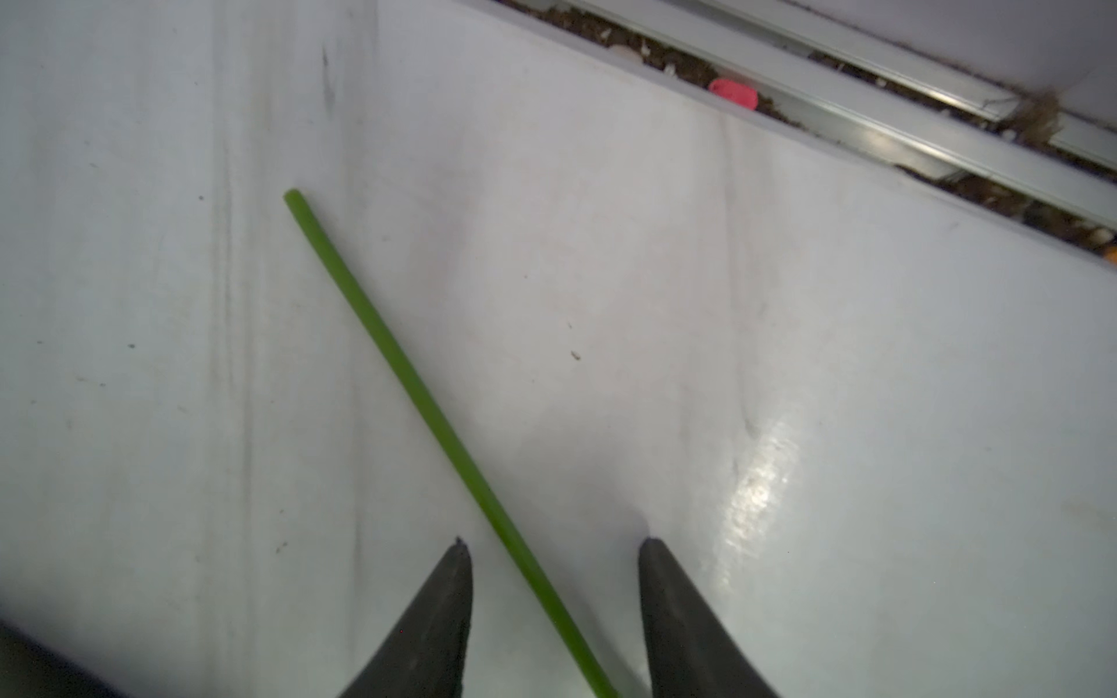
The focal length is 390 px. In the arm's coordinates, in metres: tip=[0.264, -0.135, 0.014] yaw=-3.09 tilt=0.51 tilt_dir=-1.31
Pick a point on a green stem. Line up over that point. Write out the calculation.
Green stem: at (370, 318)
Where the gripper would land: (556, 553)
Gap right in the picture ≈ -0.049 m
Gap up in the picture ≈ 0.057 m
Picture right, in the arm's axes = (cos(yaw), sin(yaw)) = (cos(-3.09), sin(-3.09)) = (-0.999, -0.052)
Picture up, in the arm's axes = (-sin(yaw), cos(yaw)) = (0.052, -0.999)
Move = gap right × picture right + gap up × picture up = -0.049 × (-0.999, -0.052) + 0.057 × (0.052, -0.999) = (0.052, -0.054) m
Goal = tip + move = (0.264, -0.135) + (0.052, -0.054) = (0.316, -0.189) m
Distance to move = √(0.052² + (-0.054)²) = 0.075 m
Already lined up (within 0.02 m)? 0.075 ≥ 0.02, so no
